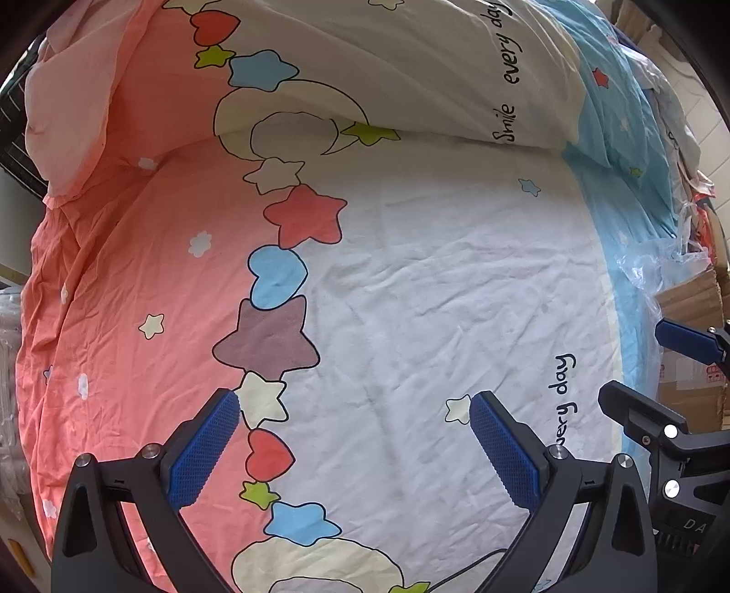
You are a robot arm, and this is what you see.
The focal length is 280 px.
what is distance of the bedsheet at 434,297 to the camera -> 24.4 centimeters
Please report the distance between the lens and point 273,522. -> 19.5 centimeters
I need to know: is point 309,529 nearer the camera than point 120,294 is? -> yes
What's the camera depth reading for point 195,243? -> 25.3 centimeters
